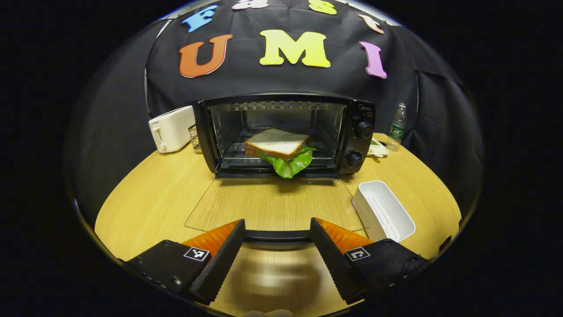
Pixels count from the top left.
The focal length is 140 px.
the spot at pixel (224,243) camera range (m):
0.09
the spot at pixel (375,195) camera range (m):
0.24
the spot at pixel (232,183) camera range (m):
0.31
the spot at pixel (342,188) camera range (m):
0.28
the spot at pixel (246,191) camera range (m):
0.29
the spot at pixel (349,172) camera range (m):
0.29
